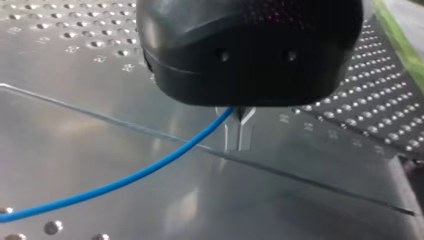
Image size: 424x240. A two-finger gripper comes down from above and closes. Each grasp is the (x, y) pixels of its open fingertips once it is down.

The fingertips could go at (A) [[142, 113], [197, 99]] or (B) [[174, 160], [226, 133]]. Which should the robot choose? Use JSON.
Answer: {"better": "B", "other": "misses"}

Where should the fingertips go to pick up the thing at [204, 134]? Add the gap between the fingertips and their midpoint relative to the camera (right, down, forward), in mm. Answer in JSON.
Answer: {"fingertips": [[148, 142], [244, 158]], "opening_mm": 55, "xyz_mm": [-10, 12, 170]}

